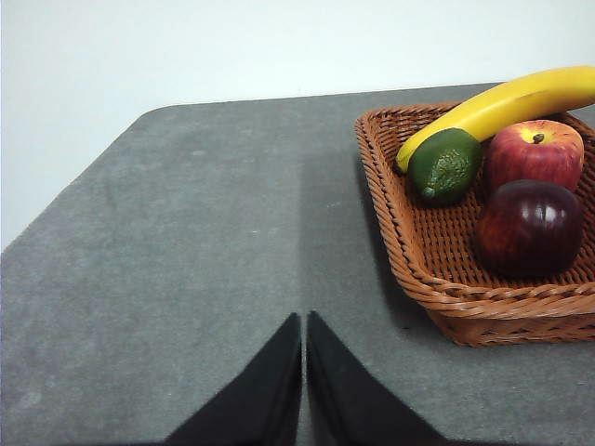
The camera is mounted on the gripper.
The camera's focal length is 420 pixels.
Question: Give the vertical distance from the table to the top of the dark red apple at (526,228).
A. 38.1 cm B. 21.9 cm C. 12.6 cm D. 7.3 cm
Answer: D

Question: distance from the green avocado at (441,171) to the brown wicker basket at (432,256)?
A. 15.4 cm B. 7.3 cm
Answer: B

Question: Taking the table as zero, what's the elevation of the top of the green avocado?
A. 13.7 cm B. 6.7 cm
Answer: B

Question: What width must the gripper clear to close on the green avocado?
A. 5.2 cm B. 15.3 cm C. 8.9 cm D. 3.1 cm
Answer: A

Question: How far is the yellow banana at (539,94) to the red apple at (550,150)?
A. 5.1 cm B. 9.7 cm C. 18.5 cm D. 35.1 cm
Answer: B

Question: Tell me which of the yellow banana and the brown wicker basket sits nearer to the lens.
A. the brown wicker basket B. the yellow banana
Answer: A

